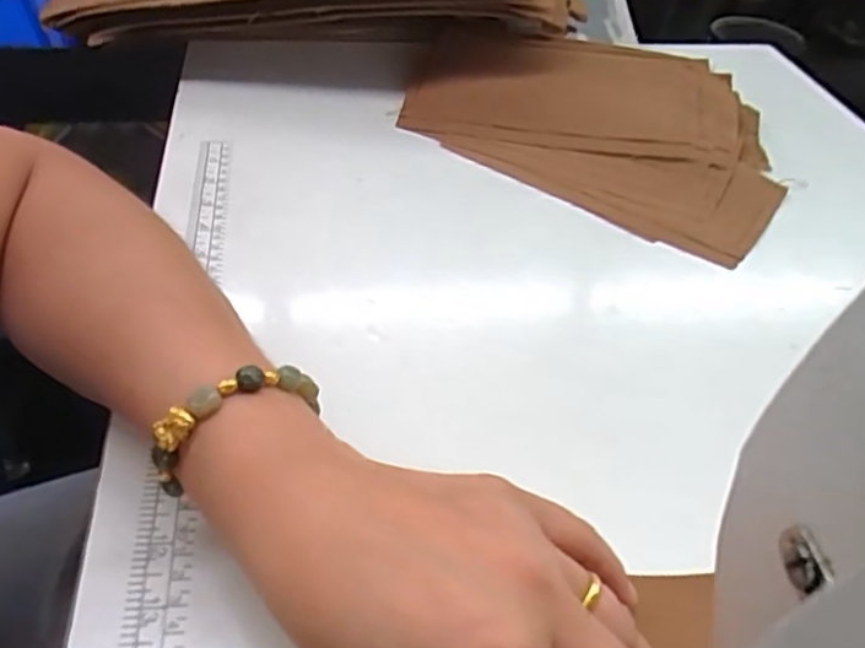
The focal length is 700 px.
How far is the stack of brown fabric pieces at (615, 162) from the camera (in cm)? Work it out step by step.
Edge pixels: (430, 44), (781, 202)
Real size ~ 28.2 cm
Size in pixels = sqrt((781 - 430)**2 + (202 - 44)**2) = 385 px
Depth = focal length * real size / size in pixels = 700 * 28.2 / 385 = 51.3 cm
